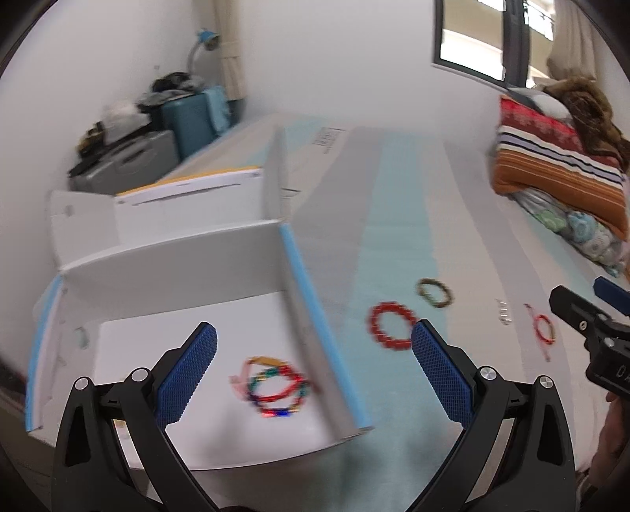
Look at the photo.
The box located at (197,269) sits 0.280 m from the camera.
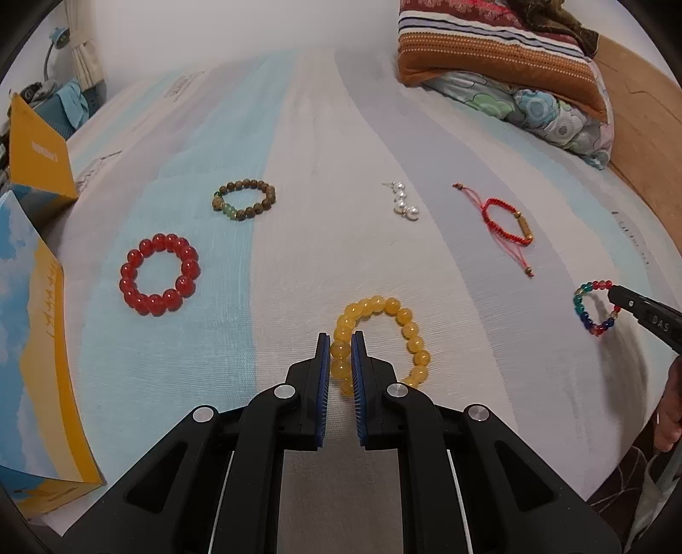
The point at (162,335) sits 0.142 m from the camera.
